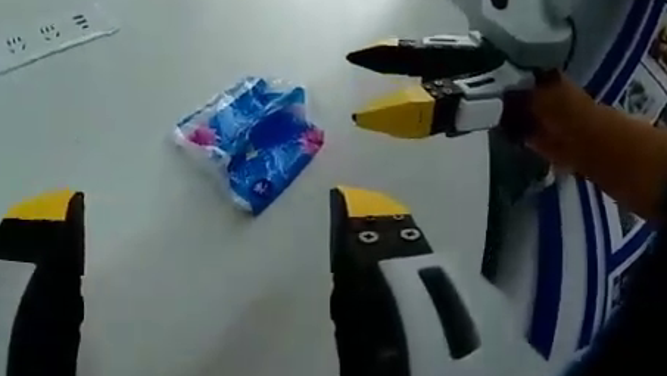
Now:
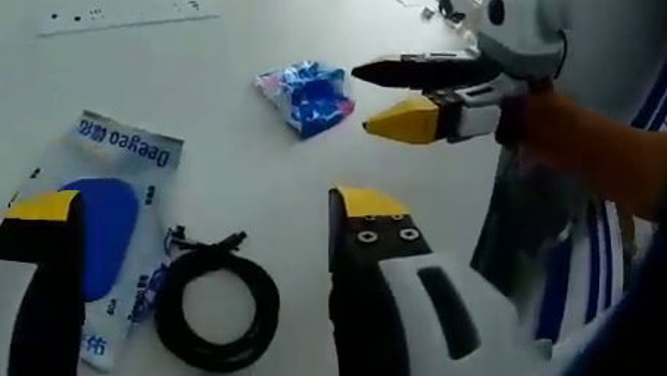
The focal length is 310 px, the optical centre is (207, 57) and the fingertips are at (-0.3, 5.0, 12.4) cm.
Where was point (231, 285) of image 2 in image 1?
out of view
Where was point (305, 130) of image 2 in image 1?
[256, 206]
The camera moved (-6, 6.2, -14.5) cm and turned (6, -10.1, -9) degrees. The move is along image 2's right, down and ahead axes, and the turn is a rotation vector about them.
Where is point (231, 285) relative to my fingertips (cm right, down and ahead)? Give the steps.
Match in image 1: out of view, so can't triangulate
Depth by eye ≈ 20.5 cm
Right of the camera ≈ 2.0 cm
Down from the camera ≈ 18.7 cm
Offset = (right, down, depth) − fingertips = (2.0, 18.7, 20.5) − (-0.3, 5.0, 12.4) = (2.3, 13.7, 8.1) cm
Would the fingertips close on that exact spot? no
